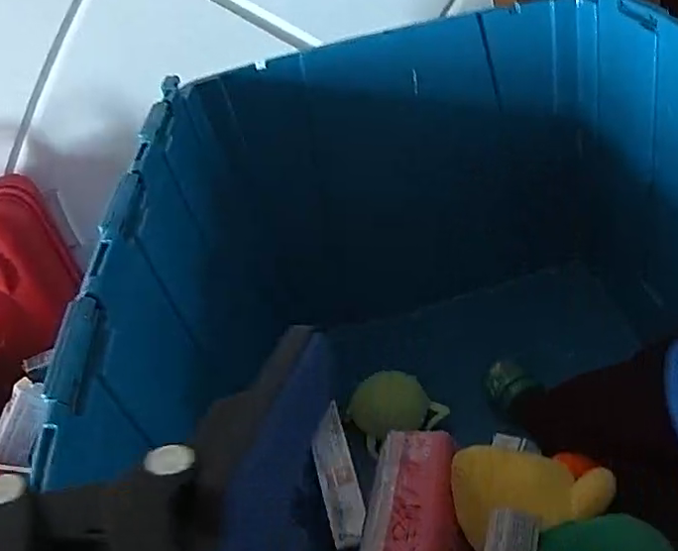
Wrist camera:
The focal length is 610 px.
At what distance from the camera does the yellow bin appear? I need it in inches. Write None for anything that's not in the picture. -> None
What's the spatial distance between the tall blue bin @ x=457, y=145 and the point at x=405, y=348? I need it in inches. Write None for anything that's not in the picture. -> roughly 8.1 inches
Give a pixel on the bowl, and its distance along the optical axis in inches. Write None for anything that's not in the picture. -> None
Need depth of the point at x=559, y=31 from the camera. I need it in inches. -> roughly 19.4 inches
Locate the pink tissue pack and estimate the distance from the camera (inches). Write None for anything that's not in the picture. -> x=407, y=502, 14.9 inches
